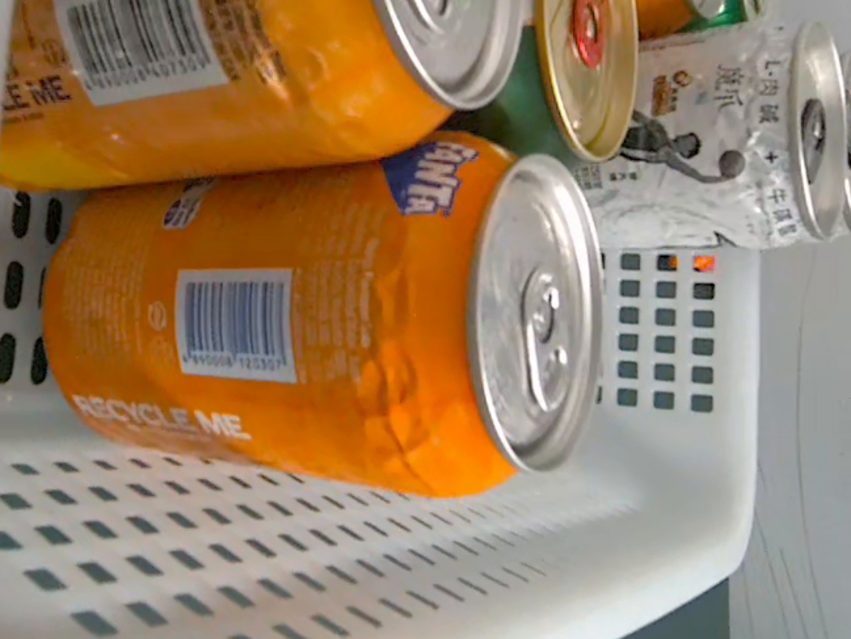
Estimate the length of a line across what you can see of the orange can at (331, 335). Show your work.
Actual size: about 11.7 cm
Opposite edges: (57, 382), (601, 289)
Size in pixels = sqrt((601 - 57)^2 + (382 - 289)^2) = 552 px
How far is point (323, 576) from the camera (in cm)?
17.6
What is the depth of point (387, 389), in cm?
14.5
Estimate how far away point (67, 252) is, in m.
0.194
